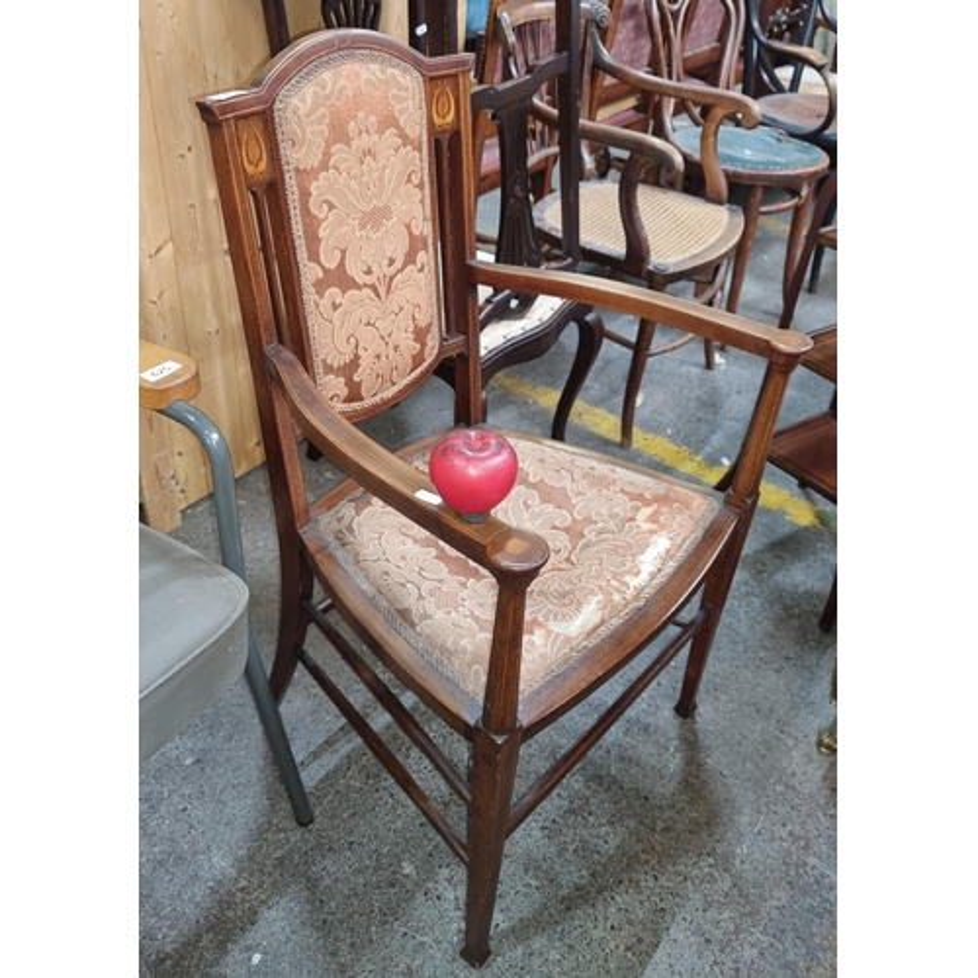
Say how far the upholstered seat cushion at [572, 585] is from the grey metal chair at [198, 597]. ~0.41 m
How far is the spot at pixel [190, 621] from the shiny red apple at [472, 470]? ~0.36 m
Please tell me the depth of the grey metal chair at [198, 597] as seen from the camera. ~1.35 m
Say whether the chair armrest at [648, 308] sits closer to the lens than the shiny red apple at [472, 470] does. Answer yes or no. no
